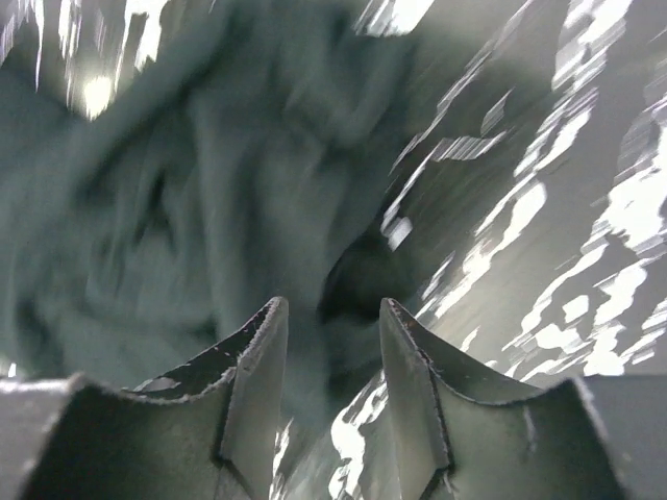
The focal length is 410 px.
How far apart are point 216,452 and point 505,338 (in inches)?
8.65

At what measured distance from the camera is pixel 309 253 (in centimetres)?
20.5

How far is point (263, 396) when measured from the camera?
0.10 metres

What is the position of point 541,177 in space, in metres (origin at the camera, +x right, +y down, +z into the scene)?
(0.111, -0.042, 0.221)

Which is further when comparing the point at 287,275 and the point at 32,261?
the point at 32,261

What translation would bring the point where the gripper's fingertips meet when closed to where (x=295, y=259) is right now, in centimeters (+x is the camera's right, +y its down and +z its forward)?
(-1.9, -1.7, 5.6)

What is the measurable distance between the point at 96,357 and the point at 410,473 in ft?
0.94

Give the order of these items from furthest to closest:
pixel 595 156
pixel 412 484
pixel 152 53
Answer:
pixel 152 53 → pixel 595 156 → pixel 412 484

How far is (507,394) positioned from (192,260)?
0.17 m

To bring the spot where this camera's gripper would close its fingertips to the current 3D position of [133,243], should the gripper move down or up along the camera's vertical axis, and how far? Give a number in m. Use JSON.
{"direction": "up", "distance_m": 0.026}

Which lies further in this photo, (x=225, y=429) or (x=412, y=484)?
(x=412, y=484)

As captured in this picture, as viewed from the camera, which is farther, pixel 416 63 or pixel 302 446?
pixel 302 446

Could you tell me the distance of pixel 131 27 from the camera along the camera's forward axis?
23.8 centimetres

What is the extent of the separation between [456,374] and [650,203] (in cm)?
20.3

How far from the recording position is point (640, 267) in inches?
8.78

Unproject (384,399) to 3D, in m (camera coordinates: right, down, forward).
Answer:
(0.031, 0.096, 0.270)

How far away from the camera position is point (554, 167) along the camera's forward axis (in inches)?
8.59

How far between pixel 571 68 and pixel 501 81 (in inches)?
1.34

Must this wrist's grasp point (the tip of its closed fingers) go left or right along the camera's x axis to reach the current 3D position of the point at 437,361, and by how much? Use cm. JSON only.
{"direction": "right", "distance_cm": 2.3}

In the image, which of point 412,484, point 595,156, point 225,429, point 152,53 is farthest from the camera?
point 152,53

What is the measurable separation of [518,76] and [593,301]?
0.13 meters

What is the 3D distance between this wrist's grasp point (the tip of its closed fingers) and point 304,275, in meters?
0.06

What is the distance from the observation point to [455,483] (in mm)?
66

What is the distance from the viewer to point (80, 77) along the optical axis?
251mm

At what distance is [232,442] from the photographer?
73 millimetres

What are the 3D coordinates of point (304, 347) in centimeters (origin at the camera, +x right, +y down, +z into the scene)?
(-1.7, 4.8, 21.1)

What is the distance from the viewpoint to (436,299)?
0.25 metres
